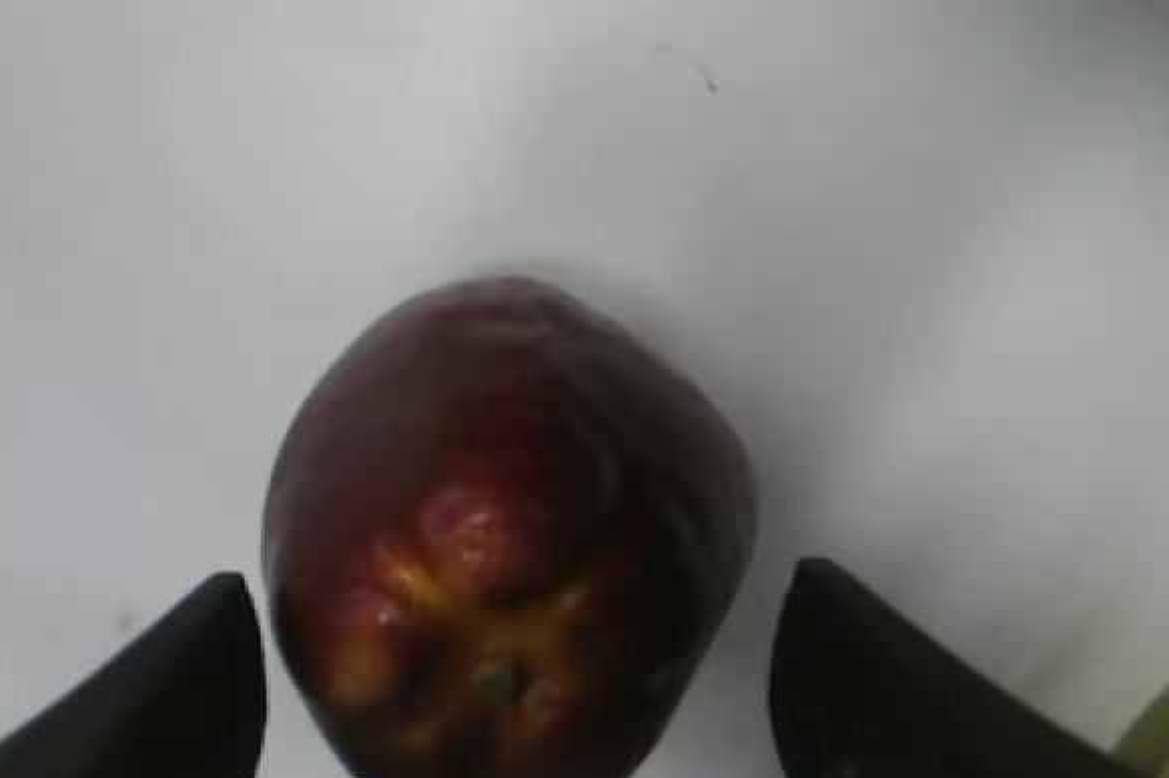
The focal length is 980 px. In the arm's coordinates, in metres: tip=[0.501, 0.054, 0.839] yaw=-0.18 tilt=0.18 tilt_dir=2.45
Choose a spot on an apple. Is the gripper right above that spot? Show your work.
Apple: pixel (512, 544)
Going straight down, the gripper lands at: (522, 651)
Offset right in the picture ≈ 0.002 m
Offset up in the picture ≈ 0.024 m
Picture right, in the arm's axes = (cos(yaw), sin(yaw)) = (cos(-0.18), sin(-0.18)) = (0.984, -0.179)
Picture up, in the arm's axes = (-sin(yaw), cos(yaw)) = (0.179, 0.984)
Move = offset right × picture right + offset up × picture up = 0.002 × (0.984, -0.179) + 0.024 × (0.179, 0.984) = (0.006, 0.023) m
Target = tip + move = (0.501, 0.054) + (0.006, 0.023) = (0.507, 0.077) m
Distance to move = √(0.006² + 0.023²) = 0.024 m
Lined up (within 0.02 m)? 0.024 ≥ 0.02, so no
